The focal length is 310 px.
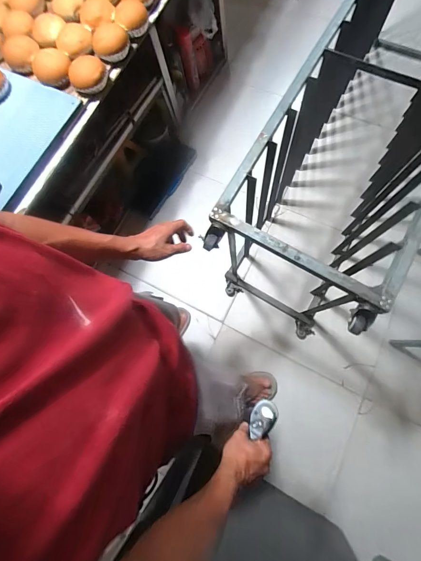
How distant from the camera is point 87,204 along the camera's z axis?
1270mm

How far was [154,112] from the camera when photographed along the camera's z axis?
1305 millimetres

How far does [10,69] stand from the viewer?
78.2 cm

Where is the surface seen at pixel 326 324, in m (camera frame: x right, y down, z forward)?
(0.471, 0.164, 1.277)

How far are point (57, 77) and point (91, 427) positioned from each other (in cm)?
89.8

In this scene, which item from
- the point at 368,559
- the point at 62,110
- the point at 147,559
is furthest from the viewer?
the point at 368,559

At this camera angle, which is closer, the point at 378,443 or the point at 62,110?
the point at 62,110

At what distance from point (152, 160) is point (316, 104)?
0.78 metres

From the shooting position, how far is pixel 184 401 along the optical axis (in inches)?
21.08

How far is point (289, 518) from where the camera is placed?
1.18 metres

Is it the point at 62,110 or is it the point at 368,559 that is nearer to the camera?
the point at 62,110

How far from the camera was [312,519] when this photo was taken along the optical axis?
3.794ft

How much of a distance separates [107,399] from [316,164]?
1.45 meters

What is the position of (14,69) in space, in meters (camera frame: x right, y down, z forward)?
(-0.551, -0.595, 0.780)

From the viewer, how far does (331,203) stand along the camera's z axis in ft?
4.48

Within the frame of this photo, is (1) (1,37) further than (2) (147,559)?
Yes

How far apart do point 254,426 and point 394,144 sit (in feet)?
4.56

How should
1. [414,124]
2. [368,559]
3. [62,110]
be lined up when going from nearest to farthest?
[62,110] → [368,559] → [414,124]

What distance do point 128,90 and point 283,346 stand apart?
1194mm

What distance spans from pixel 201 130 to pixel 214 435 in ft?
4.98

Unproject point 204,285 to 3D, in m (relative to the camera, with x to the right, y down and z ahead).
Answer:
(-0.027, 0.007, 1.345)

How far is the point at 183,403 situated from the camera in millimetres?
532

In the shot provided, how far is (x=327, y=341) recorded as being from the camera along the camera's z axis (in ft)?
4.16
